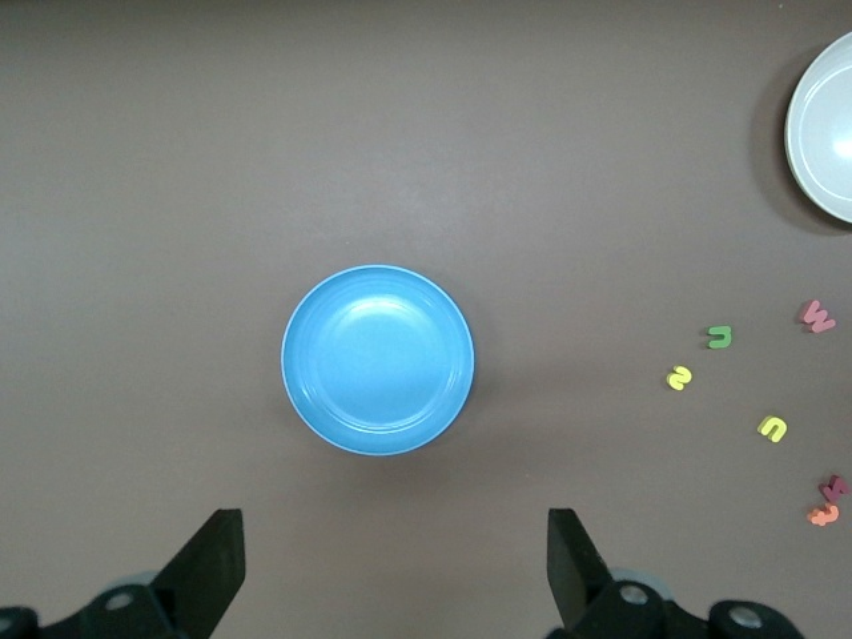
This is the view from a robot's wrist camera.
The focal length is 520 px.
Relative to my fingers, the blue plate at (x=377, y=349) is on my left.
The blue plate lies ahead of the gripper tips, along the gripper axis, by 38 cm.
